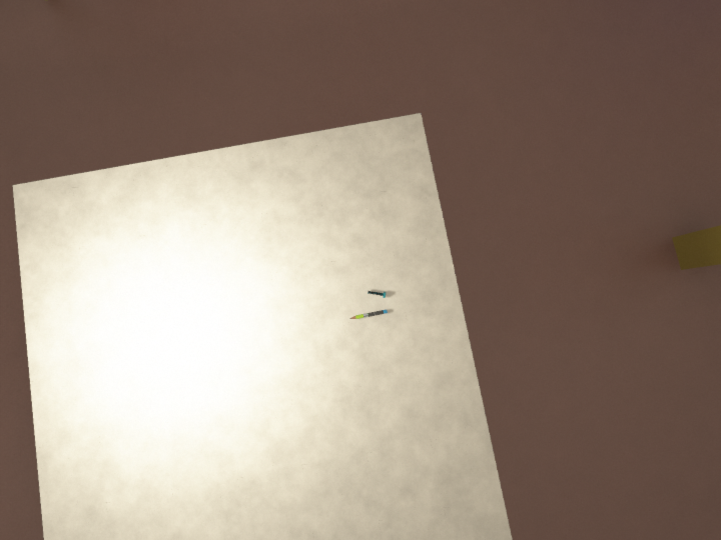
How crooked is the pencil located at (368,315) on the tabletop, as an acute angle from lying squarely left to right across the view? 11 deg
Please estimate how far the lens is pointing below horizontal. 83 deg
